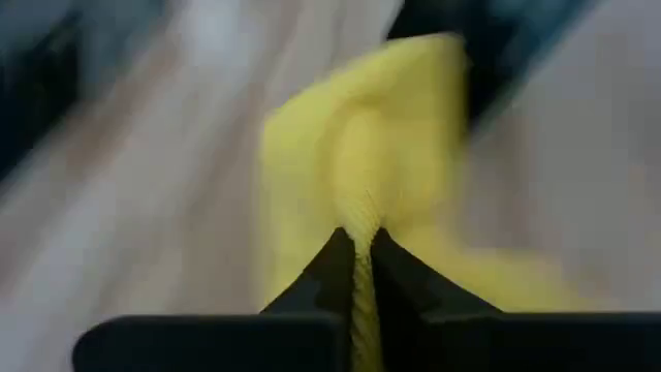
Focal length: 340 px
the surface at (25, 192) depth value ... 23.8 centimeters
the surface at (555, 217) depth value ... 19.6 centimeters
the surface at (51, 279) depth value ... 19.2 centimeters
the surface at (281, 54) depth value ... 33.7 centimeters
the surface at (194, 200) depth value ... 22.4 centimeters
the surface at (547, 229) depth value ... 19.1 centimeters
